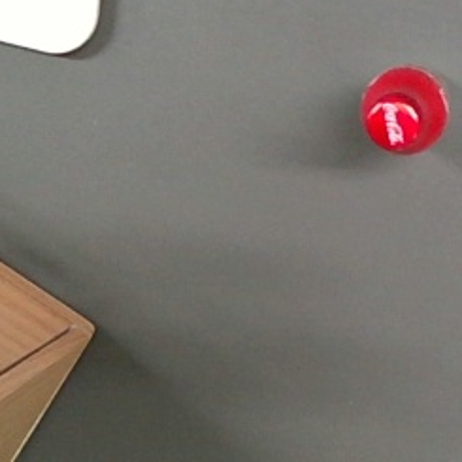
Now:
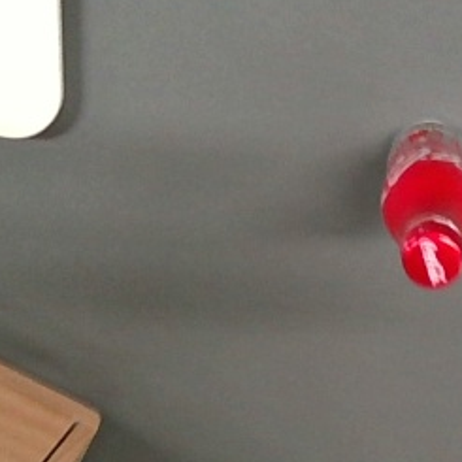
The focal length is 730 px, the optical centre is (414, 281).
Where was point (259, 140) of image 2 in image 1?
[265, 73]
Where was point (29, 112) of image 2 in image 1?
[67, 32]
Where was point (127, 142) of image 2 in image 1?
[149, 67]
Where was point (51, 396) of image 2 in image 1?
[53, 303]
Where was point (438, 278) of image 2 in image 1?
[397, 135]
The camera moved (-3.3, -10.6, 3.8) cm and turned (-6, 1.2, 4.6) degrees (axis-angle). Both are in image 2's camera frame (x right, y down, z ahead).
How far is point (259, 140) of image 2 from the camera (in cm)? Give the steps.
Same point in image 1: (265, 73)
Lens distortion: small
With the camera's turn undone = (265, 73) rotated by (6, -1.2, -4.6) degrees = (223, 0)
Disparity in y = 0 − 140 = -140 px
Pixels from centre = 0 − 281 = -281 px
Depth = (focal length × move down − pixels from centre × move ahead) / disparity = (730 × (-10.6) − (-281) × 3.8) / (-140) = (-7738 − (-1067.8)) / (-140) = -6670.2 / (-140) = 47.6 cm
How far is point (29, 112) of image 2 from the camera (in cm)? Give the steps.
Same point in image 1: (67, 32)
Lens distortion: small
With the camera's turn undone = (67, 32) rotated by (6, -1.2, -4.6) degrees = (10, -29)
Disparity in y = -29 − 112 = -141 px
Pixels from centre = -29 − 281 = -310 px
Depth = (focal length × move down − pixels from centre × move ahead) / disparity = (730 × (-10.6) − (-310) × 3.8) / (-141) = (-7738 − (-1178)) / (-141) = -6560 / (-141) = 46.5 cm
